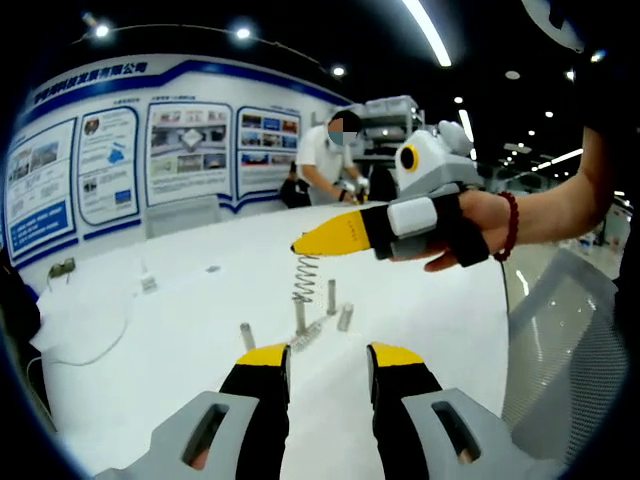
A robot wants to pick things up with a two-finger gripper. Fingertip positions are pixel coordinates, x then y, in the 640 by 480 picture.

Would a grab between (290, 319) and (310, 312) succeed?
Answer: Yes

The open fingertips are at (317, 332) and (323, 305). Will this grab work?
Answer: No

